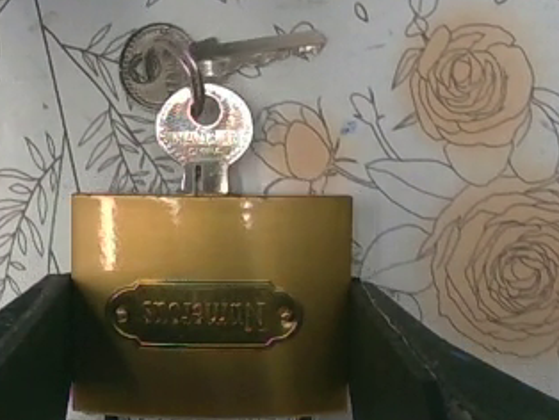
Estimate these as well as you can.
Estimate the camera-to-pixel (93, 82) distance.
approximately 0.154 metres

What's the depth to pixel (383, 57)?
approximately 0.153 metres

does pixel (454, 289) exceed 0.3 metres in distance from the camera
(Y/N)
N

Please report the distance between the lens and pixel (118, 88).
approximately 0.154 metres

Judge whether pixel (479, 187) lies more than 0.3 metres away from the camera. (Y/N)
N

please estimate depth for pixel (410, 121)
approximately 0.154 metres

